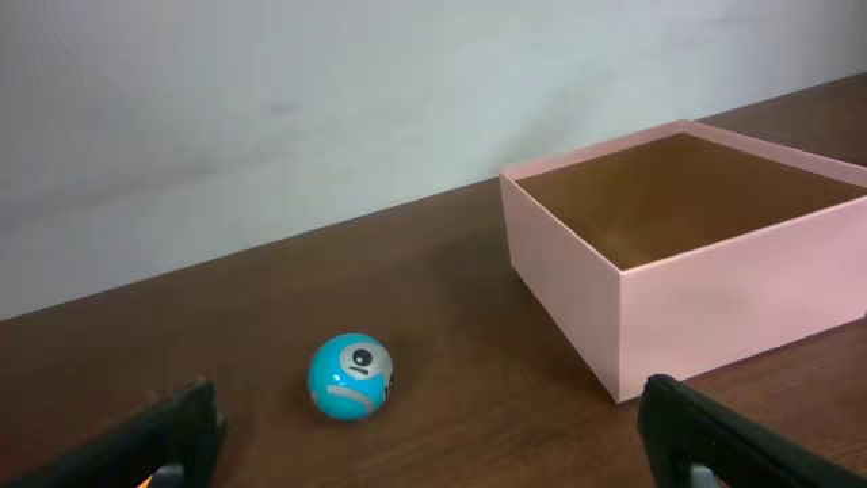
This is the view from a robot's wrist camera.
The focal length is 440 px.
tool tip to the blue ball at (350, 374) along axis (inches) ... 5.9
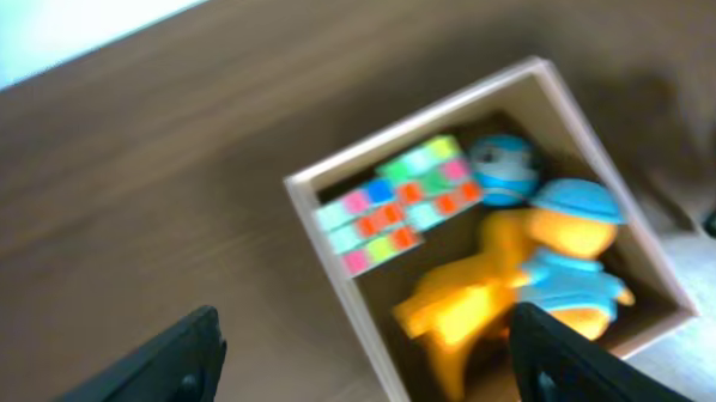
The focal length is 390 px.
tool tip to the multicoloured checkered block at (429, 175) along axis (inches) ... 7.7
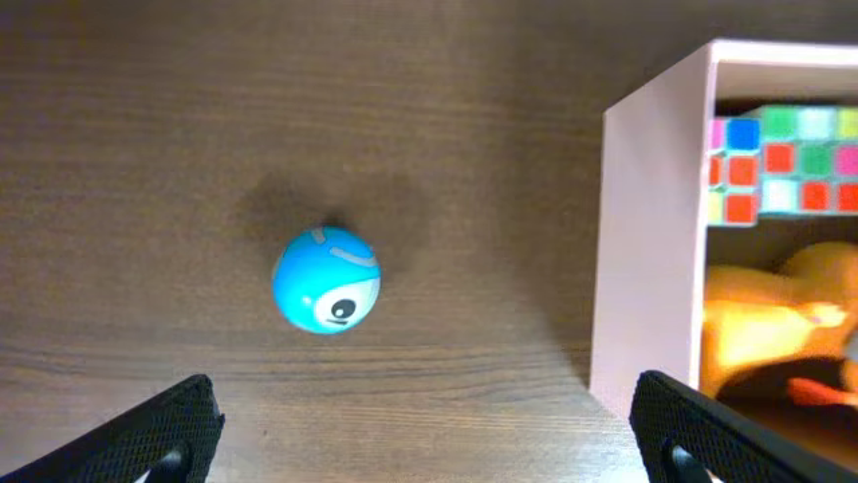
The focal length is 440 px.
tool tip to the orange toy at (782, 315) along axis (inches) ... 4.3
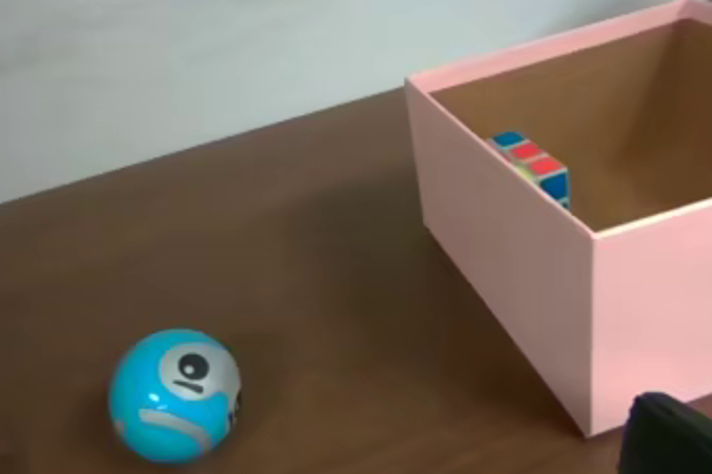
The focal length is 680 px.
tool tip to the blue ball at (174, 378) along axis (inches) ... 6.0
